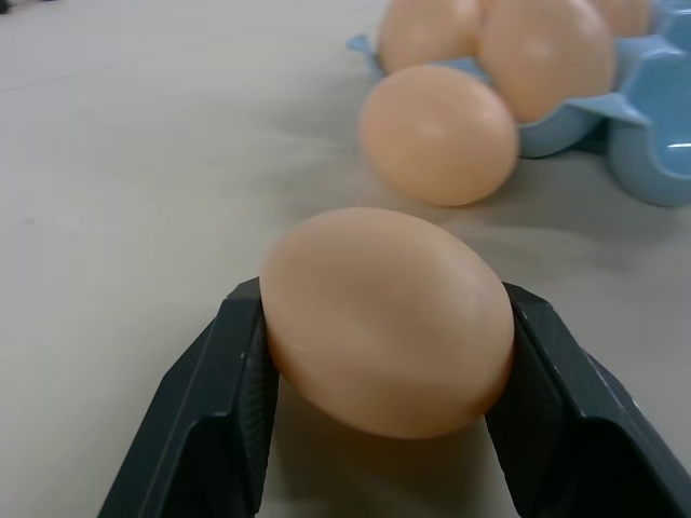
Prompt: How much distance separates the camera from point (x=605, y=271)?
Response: 11.4 centimetres.

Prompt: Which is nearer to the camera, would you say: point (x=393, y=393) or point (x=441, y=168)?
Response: Point (x=393, y=393).

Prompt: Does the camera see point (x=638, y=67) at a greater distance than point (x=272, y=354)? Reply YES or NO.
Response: YES.

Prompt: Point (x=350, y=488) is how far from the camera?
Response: 7.6 centimetres.

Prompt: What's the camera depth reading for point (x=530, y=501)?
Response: 6.6 centimetres.

